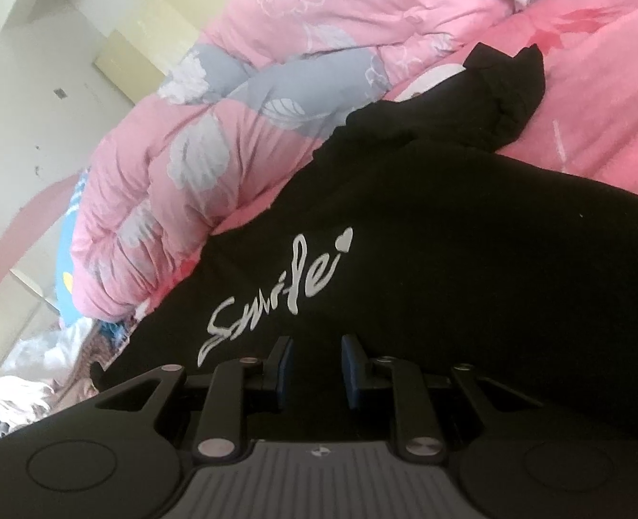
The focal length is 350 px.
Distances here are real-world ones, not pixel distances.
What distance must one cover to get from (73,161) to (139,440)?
6.273ft

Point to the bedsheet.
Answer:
[620, 90]

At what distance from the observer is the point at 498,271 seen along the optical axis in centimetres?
11.8

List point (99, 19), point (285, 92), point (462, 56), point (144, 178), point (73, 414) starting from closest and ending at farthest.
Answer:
point (73, 414), point (462, 56), point (285, 92), point (144, 178), point (99, 19)

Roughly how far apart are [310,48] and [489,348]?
400mm

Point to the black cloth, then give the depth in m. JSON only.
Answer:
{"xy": [467, 267], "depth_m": 0.131}

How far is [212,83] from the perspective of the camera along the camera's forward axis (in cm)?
47.1

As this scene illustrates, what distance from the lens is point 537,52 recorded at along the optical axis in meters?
0.181

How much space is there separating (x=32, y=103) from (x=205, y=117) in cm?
182.0

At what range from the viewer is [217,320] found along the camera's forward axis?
11.53 inches

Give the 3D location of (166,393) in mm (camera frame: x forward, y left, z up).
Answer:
(75, 36, -31)

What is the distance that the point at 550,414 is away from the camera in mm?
60

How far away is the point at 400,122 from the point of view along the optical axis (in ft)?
0.848

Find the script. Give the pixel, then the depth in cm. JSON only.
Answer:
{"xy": [277, 286], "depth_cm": 25.4}

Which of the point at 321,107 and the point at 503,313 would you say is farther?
the point at 321,107

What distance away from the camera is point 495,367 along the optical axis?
0.101 metres

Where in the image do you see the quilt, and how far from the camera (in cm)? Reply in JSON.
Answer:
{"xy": [229, 114], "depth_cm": 40.3}

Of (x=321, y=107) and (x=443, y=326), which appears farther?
(x=321, y=107)

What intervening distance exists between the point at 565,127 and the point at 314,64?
1.032 ft

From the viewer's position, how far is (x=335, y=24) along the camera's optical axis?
0.350m

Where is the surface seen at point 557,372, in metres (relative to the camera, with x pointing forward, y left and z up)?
(0.082, -0.068, -0.032)
